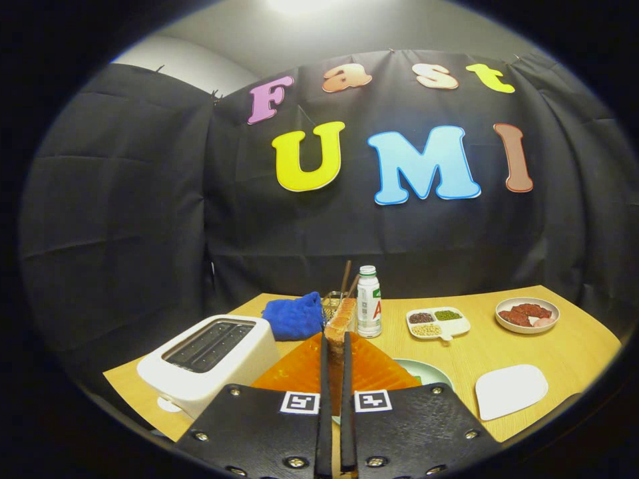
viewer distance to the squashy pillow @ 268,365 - not found
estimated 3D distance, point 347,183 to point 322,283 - 43 centimetres
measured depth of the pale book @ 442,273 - not in this picture
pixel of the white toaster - 209,359
